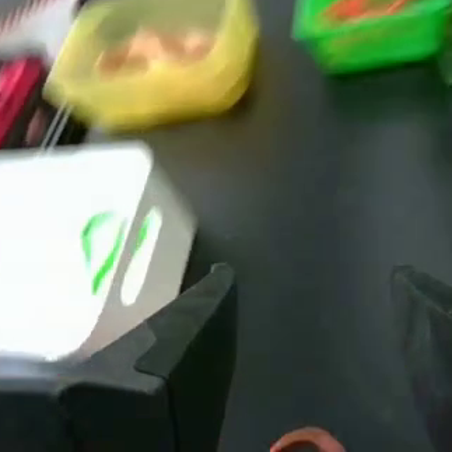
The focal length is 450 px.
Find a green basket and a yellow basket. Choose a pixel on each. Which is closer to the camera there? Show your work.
Green basket: at (399, 38), depth ≈ 34.8 cm
Yellow basket: at (168, 93), depth ≈ 40.7 cm
Compare the depths: 34.8 < 40.7
Closer to the camera: green basket
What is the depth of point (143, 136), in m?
0.45
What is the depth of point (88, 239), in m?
0.39
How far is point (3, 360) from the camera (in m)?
0.37
